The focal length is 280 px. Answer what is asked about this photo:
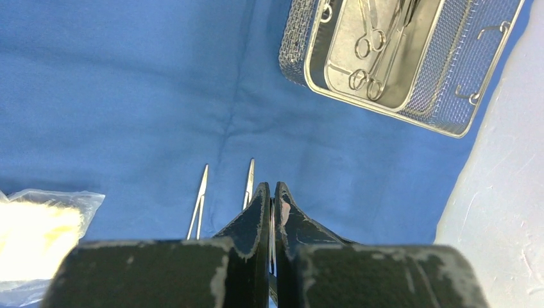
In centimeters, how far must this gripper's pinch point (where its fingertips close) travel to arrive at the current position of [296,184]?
24.3

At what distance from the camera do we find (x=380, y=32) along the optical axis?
1.208 feet

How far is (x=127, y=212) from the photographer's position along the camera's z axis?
0.943 ft

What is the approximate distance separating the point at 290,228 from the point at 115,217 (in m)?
0.264

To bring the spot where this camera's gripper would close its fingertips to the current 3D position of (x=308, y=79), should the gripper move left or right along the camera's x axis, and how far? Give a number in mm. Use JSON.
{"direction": "right", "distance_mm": 33}

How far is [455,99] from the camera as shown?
457 millimetres

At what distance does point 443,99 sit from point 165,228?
477mm

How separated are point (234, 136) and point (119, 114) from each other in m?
0.118

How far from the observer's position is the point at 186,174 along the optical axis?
1.003ft

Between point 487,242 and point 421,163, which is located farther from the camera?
point 487,242

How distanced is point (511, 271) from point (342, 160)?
1.536 feet

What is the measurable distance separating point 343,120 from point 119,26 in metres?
0.287

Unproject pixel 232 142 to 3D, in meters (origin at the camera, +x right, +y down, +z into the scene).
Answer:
(-0.051, -0.014, 0.321)

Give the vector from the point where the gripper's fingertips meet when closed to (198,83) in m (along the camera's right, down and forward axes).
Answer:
(-0.077, -0.091, 0.133)

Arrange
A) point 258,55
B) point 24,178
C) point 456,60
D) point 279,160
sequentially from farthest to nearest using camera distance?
point 456,60
point 279,160
point 258,55
point 24,178

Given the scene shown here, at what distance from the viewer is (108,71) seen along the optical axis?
0.791 feet

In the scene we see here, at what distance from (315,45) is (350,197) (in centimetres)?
27.0

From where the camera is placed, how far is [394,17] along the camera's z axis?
37.4 centimetres

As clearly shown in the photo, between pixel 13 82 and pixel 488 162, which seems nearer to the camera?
pixel 13 82

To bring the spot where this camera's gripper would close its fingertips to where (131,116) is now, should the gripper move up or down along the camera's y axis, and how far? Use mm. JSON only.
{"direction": "up", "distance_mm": 55}

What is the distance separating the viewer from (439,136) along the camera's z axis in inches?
20.89

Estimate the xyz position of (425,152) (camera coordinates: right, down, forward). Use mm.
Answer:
(283, -5, 523)

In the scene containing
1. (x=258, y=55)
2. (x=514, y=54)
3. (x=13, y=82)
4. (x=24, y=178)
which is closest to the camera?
(x=13, y=82)

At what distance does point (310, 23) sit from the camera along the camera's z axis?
25.5 cm

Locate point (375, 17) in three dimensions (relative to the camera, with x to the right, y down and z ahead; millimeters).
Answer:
(129, -178, 357)

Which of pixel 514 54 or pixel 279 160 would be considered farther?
pixel 514 54

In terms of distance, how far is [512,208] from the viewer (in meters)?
0.568
